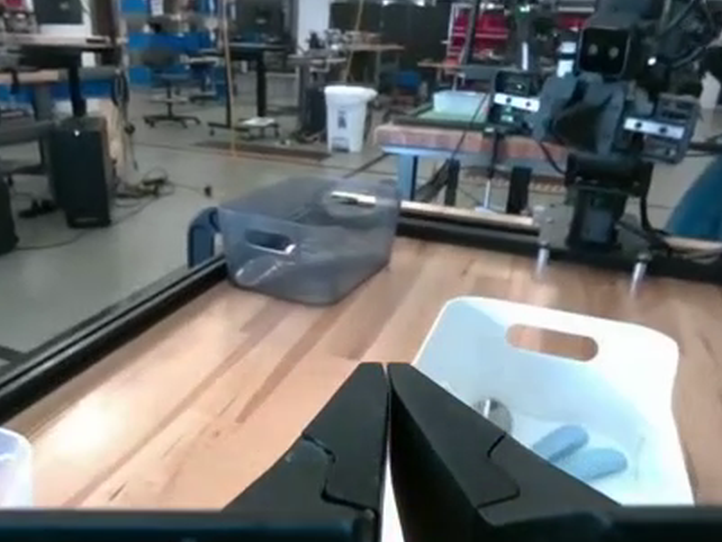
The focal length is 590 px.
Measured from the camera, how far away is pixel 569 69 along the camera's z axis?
0.555m

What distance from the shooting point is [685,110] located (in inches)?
20.03

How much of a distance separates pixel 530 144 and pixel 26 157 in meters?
3.575

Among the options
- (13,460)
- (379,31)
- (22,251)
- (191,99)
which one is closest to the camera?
(13,460)

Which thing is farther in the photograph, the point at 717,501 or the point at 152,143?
the point at 152,143

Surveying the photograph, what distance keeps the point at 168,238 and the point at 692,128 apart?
3.137 metres

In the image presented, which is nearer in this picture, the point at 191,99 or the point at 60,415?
the point at 60,415

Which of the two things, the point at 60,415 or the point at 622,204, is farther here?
the point at 622,204

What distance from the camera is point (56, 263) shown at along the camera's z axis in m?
2.877

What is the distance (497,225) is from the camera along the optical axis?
2.625 ft

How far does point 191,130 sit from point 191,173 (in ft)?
3.085

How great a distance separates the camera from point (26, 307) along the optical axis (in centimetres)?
240.7

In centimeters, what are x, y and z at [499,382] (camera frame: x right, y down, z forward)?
(9.5, 7.7, 40.2)

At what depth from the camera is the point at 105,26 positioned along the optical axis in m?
4.478

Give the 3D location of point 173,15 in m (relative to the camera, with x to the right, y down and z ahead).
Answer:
(-1.663, -2.262, 5.143)

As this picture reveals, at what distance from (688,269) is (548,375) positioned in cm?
39.3

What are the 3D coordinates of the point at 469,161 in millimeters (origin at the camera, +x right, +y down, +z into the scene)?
(319, -325, 1764)

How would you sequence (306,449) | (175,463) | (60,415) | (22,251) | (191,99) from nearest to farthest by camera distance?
(306,449), (175,463), (60,415), (22,251), (191,99)

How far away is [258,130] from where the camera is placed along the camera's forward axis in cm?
535.0

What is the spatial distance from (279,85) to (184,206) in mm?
2031

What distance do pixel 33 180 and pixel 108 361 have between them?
13.303ft

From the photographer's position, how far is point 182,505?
1.025ft

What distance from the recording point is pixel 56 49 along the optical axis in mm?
3607
